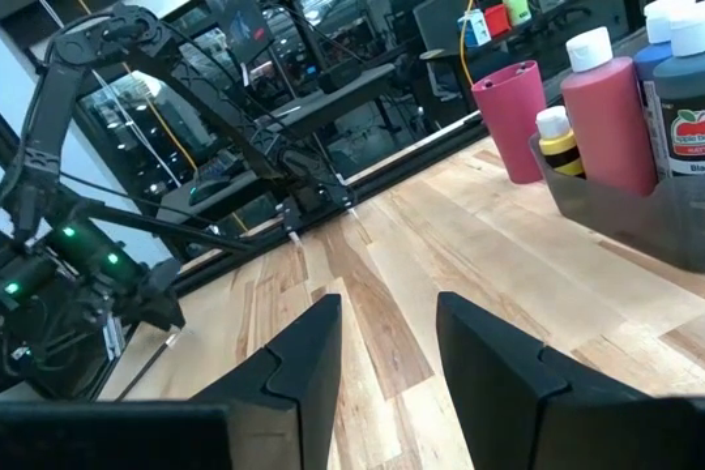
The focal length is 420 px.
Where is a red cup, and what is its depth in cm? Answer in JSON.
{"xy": [508, 93], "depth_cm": 47.3}
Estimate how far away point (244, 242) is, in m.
0.77
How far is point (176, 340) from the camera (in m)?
0.61
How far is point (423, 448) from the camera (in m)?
0.28
